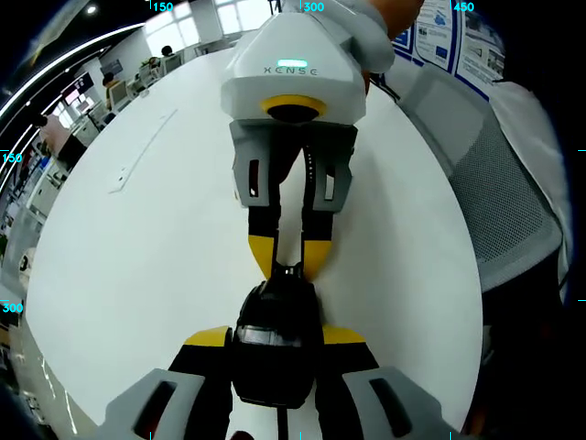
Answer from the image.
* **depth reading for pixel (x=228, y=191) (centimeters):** 24
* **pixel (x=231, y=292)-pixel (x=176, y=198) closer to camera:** pixel (x=231, y=292)
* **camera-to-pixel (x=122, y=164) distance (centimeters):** 33
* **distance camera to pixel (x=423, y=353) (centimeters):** 13
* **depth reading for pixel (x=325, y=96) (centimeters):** 7
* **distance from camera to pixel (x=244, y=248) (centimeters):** 20
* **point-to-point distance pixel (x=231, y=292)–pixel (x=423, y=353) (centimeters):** 21
